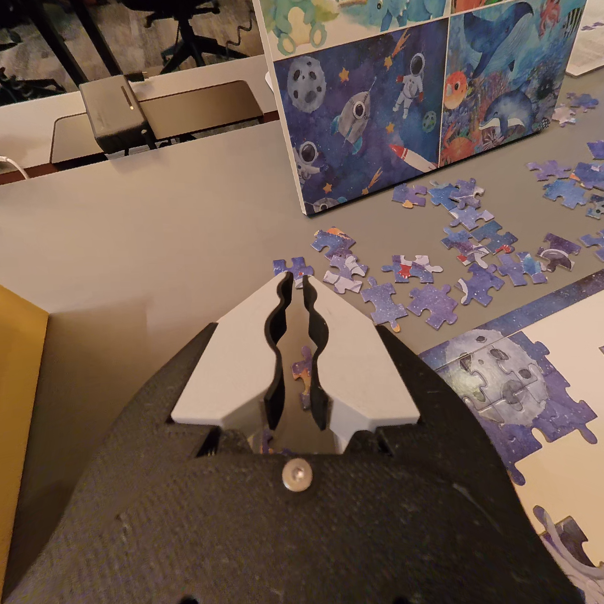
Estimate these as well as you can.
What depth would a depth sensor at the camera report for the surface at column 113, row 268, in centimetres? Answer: roughly 22.4 cm
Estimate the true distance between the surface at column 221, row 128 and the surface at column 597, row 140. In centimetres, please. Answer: roughly 43.2 cm
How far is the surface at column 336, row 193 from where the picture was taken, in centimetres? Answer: roughly 23.7 cm
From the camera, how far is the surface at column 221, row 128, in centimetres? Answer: roughly 31.9 cm
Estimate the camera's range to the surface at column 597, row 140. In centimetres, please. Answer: roughly 28.0 cm
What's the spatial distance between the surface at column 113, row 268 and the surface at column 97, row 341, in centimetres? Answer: roughly 6.8 cm
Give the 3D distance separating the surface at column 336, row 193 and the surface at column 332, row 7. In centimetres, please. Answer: roughly 11.8 cm
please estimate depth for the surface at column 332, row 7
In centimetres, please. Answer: roughly 17.2 cm
